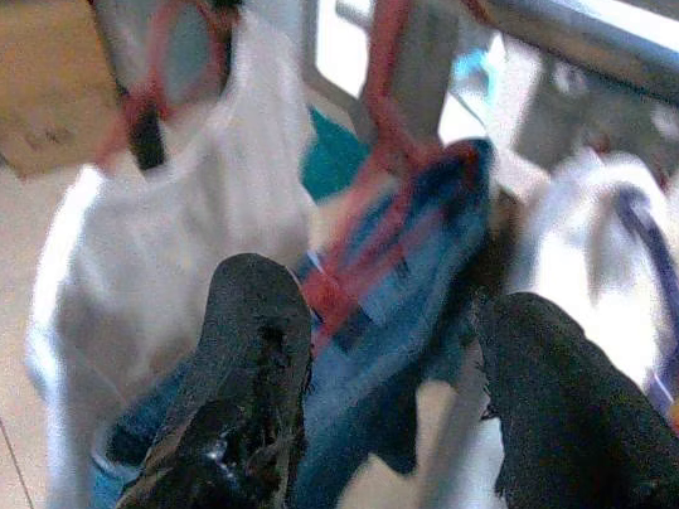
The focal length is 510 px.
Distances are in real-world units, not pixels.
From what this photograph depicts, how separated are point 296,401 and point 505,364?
1.53 inches

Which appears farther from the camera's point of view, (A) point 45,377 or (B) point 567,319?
(A) point 45,377

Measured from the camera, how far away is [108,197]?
0.26m

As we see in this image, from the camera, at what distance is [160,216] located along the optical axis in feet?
0.97

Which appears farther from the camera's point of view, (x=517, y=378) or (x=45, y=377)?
(x=45, y=377)

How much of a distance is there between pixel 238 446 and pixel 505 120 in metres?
0.83

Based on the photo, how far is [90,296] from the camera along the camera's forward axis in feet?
0.85

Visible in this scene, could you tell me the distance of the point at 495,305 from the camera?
0.322 feet

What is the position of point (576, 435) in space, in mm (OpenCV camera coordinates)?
(33, 25, 68)

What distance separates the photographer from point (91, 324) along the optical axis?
10.34 inches

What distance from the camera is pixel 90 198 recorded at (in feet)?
0.83

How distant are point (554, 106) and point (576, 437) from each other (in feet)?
2.83

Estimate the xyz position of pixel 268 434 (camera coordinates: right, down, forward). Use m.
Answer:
(-0.009, 0.023, 0.064)

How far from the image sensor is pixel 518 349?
84 millimetres

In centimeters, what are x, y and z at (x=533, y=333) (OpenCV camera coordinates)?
(3.2, 1.3, 8.3)

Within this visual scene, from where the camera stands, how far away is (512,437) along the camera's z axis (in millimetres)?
84

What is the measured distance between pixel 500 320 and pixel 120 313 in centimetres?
24.1

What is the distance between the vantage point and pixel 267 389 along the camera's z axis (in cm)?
6.7

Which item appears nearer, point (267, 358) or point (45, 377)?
point (267, 358)

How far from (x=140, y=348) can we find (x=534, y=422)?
26.5 centimetres

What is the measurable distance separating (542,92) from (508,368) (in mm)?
827
